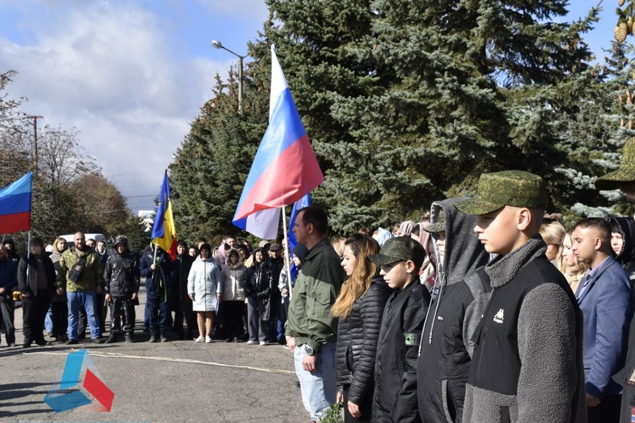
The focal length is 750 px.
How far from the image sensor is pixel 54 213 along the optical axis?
148 ft

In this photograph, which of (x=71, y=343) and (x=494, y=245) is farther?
(x=71, y=343)

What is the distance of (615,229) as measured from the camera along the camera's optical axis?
5778mm

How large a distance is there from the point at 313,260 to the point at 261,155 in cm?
283

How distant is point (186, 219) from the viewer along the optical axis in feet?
122

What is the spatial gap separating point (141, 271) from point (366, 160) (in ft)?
19.7

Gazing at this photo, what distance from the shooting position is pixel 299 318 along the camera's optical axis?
6085 millimetres

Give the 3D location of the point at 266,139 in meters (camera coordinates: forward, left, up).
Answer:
(8.92, 0.60, 0.86)

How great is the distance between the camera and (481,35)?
16.8 m

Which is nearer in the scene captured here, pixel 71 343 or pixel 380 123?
pixel 71 343

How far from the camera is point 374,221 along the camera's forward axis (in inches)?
757

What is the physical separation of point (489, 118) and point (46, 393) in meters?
11.3

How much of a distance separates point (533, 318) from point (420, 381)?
135 cm

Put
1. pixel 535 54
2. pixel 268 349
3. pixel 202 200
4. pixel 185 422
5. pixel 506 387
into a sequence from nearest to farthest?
pixel 506 387
pixel 185 422
pixel 268 349
pixel 535 54
pixel 202 200

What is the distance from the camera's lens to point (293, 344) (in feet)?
20.0

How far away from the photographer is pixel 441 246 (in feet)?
14.3

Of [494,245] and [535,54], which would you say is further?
[535,54]

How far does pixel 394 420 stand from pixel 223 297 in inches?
440

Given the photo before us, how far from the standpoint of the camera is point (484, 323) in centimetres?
284

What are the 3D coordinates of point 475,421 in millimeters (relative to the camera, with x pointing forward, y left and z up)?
(2776, -589, -786)

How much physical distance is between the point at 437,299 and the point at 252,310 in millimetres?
11428

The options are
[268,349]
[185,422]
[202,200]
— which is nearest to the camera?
[185,422]

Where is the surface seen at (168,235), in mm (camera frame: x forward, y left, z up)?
(14405, 2860, -462)
